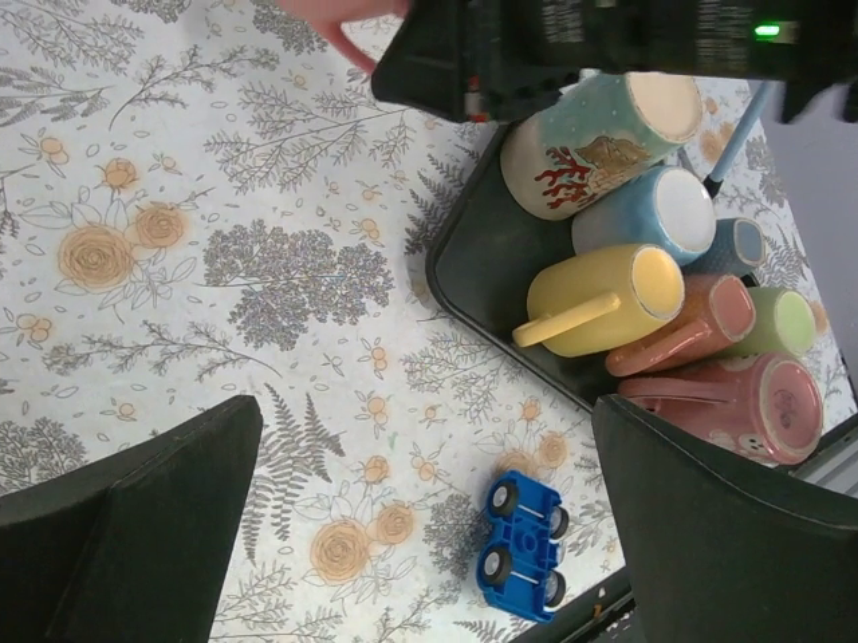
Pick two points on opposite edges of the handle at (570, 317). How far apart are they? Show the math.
True size ≈ 8.2 cm
Endpoints: (515, 339), (620, 298)
Size in pixels = √((620 - 515)² + (339 - 298)²) = 113 px
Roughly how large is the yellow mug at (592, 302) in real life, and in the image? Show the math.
True size ≈ 12.6 cm
Endpoints: (517, 328), (681, 273)
Size in pixels = √((681 - 517)² + (328 - 273)²) = 173 px
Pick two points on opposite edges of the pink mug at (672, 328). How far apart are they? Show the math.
True size ≈ 12.2 cm
Endpoints: (605, 359), (749, 293)
Size in pixels = √((749 - 605)² + (359 - 293)²) = 158 px
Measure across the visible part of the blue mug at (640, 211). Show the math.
True size ≈ 10.2 cm
Endpoints: (590, 205), (715, 220)
Size in pixels = √((715 - 590)² + (220 - 205)²) = 126 px
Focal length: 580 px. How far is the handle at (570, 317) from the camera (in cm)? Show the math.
Distance from the camera = focal length × true size / size in pixels = 580 × 8.2 / 113 = 42.1 cm
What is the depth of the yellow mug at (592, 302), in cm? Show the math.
Distance from the camera = focal length × true size / size in pixels = 580 × 12.6 / 173 = 42.2 cm
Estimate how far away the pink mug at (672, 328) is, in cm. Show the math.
Distance from the camera = focal length × true size / size in pixels = 580 × 12.2 / 158 = 44.8 cm
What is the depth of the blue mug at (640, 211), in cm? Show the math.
Distance from the camera = focal length × true size / size in pixels = 580 × 10.2 / 126 = 47.0 cm
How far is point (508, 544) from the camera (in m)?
0.397
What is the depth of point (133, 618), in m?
0.086
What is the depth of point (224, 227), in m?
0.380
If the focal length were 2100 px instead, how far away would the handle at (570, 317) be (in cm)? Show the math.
Distance from the camera = focal length × true size / size in pixels = 2100 × 8.2 / 113 = 152.4 cm
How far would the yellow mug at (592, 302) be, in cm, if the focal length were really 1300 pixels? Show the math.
Distance from the camera = focal length × true size / size in pixels = 1300 × 12.6 / 173 = 94.7 cm
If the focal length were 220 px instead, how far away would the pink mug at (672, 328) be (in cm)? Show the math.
Distance from the camera = focal length × true size / size in pixels = 220 × 12.2 / 158 = 17.0 cm
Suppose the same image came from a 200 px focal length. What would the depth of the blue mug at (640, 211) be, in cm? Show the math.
Distance from the camera = focal length × true size / size in pixels = 200 × 10.2 / 126 = 16.2 cm
